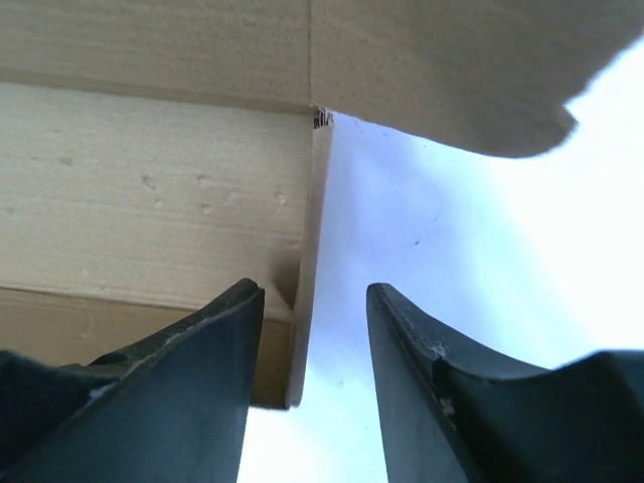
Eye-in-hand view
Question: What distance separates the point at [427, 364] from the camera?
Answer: about 71 millimeters

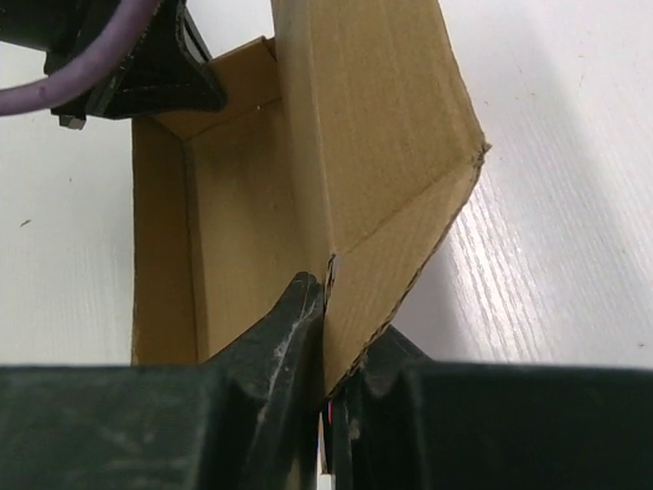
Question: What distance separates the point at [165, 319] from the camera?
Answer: about 265 millimeters

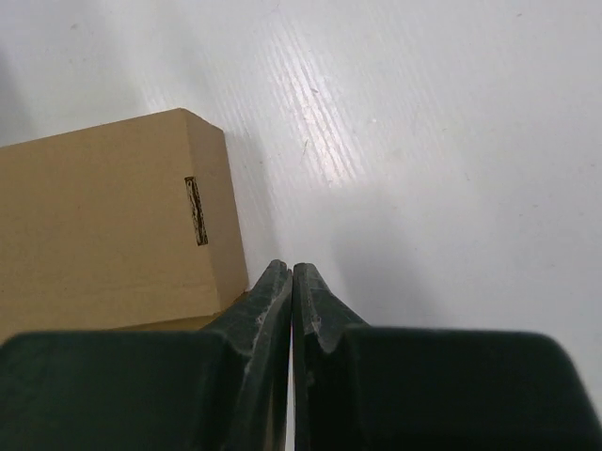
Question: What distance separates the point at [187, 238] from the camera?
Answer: about 160 millimeters

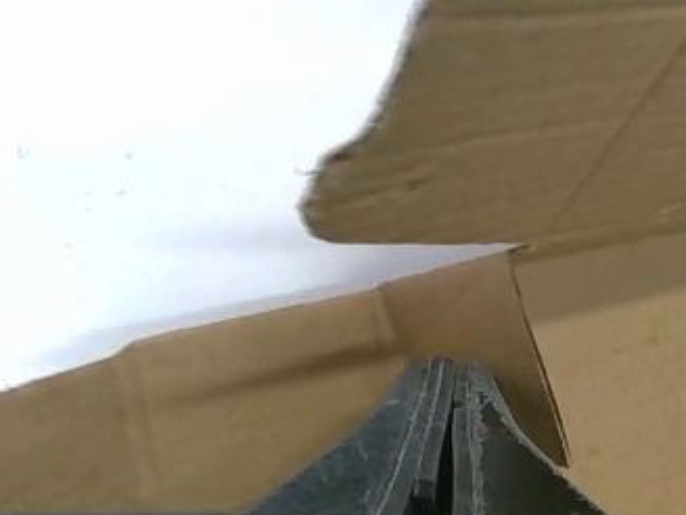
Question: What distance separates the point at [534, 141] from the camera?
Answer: about 104 millimeters

